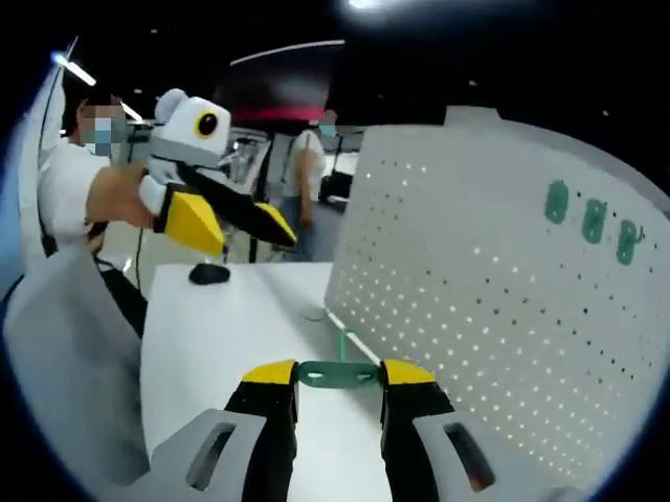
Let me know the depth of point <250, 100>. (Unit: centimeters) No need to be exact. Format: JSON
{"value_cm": 61}
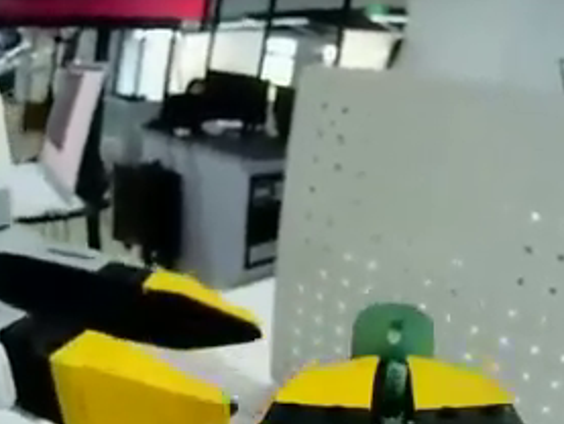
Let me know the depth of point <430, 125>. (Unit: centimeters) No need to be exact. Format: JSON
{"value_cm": 32}
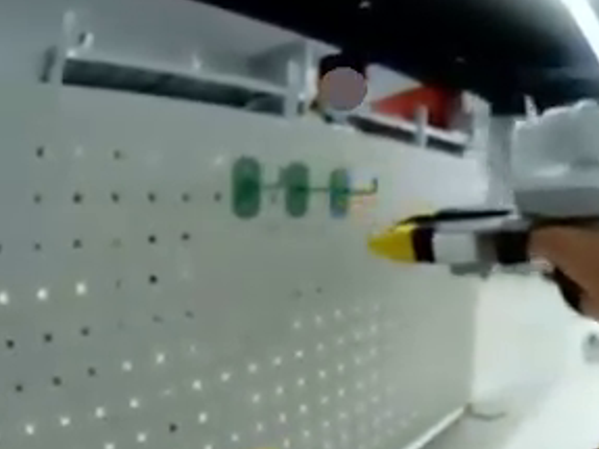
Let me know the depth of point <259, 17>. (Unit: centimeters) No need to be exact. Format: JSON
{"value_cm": 337}
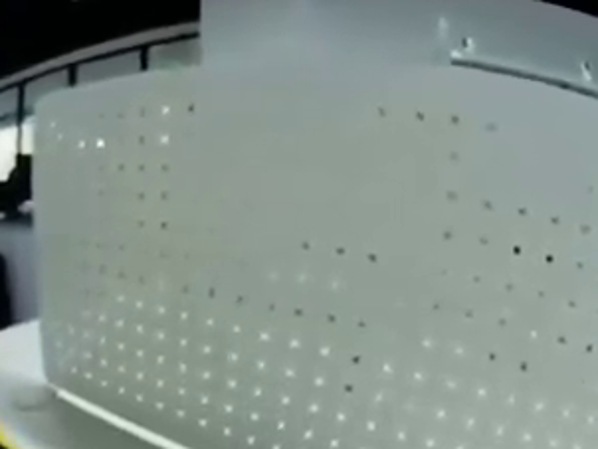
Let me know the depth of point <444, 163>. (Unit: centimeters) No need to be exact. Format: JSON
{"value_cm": 28}
